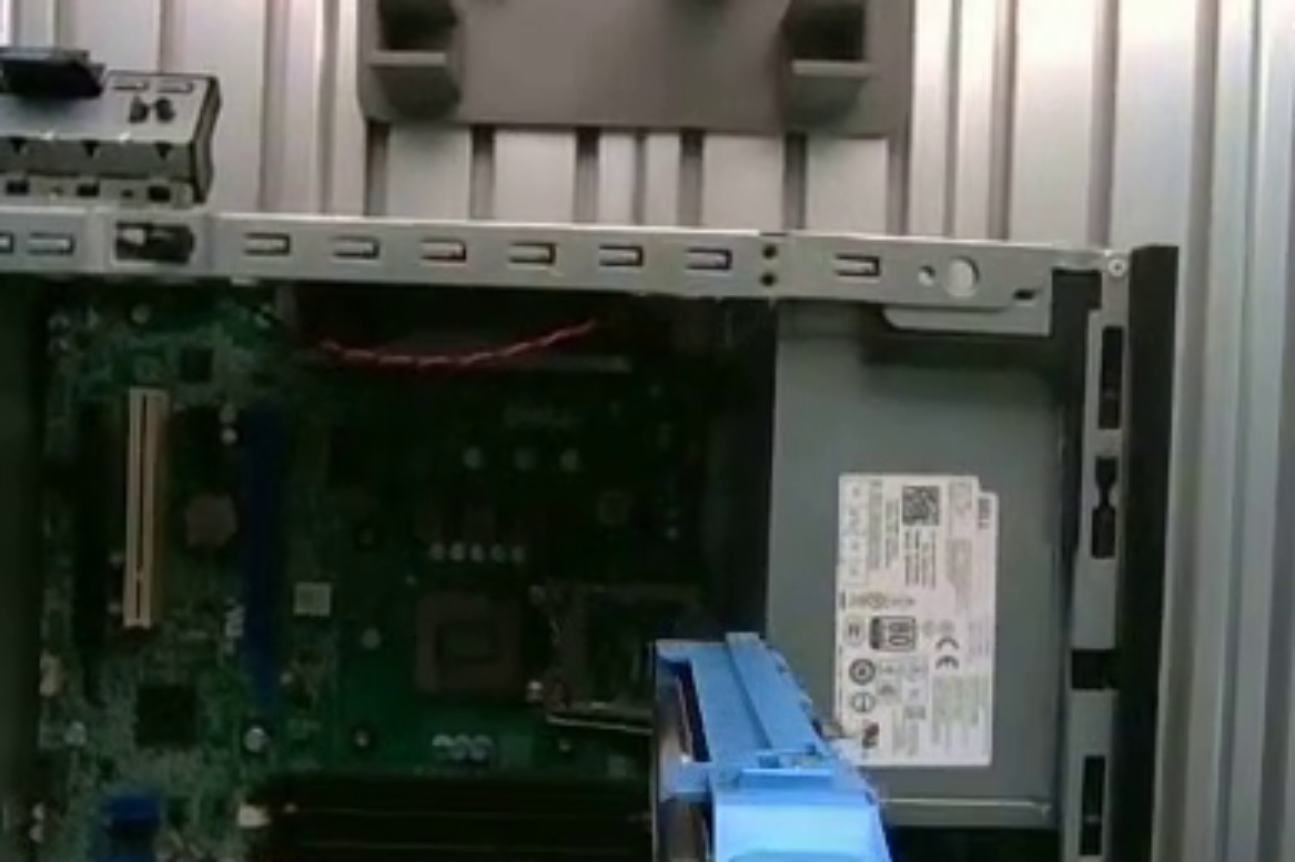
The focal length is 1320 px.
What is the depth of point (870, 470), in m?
0.349
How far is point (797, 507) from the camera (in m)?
0.349
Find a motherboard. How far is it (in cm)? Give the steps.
Pixel: (371, 567)
Edges: (41, 614), (660, 635)
Span in the image = √((660 − 41)² + (635 − 614)²) = 619 px
Actual span ≈ 22.7 cm
Depth = focal length × actual span ÷ span in the image = 1320 × 22.7 ÷ 619 = 48.4 cm
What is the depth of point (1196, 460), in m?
0.514
